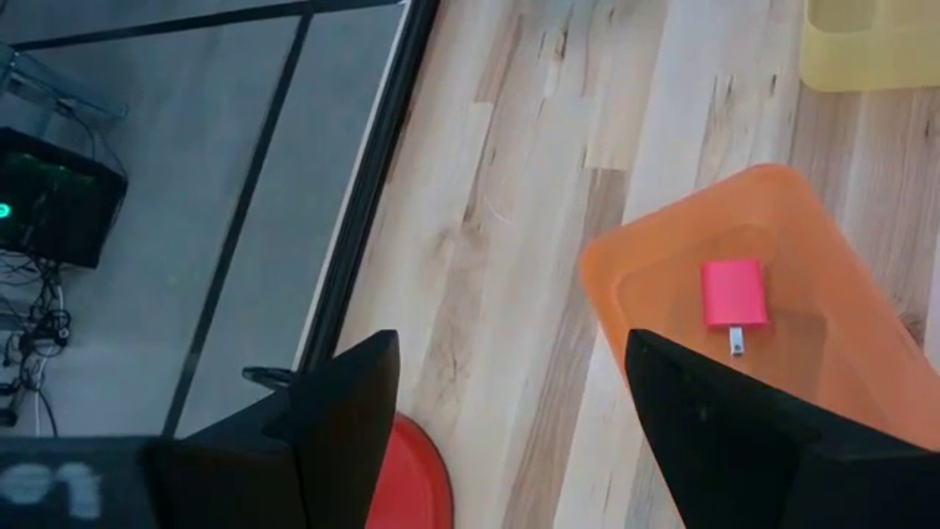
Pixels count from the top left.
If a tag for the gripper must sit beside it facing away from the pink plug, should it go on the gripper's left or right side?
A. right
B. left
-> B
To make the centring error on the pink plug worse, should the camera be rotated right or left?
A. left
B. right
-> A
